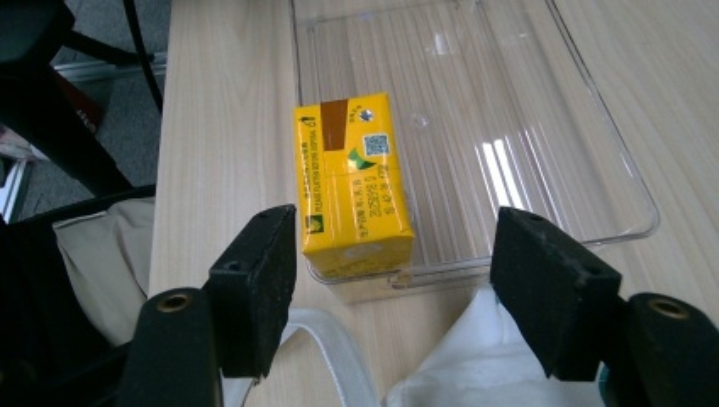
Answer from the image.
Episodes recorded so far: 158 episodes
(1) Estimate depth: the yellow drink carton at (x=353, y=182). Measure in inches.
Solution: roughly 5.4 inches
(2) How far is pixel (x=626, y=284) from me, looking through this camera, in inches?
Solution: roughly 8.8 inches
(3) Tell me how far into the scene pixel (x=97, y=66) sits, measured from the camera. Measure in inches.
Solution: roughly 45.8 inches
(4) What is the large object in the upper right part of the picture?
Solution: A clear plastic tray
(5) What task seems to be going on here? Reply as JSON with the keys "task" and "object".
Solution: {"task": "picking up or placing a carton", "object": "yellow carton"}
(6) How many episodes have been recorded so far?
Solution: So far, 158 episodes have been recorded.
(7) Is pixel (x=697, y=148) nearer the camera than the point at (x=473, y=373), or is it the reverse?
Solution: the point at (x=473, y=373)
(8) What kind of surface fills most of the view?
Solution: A light wood-grain tabletop
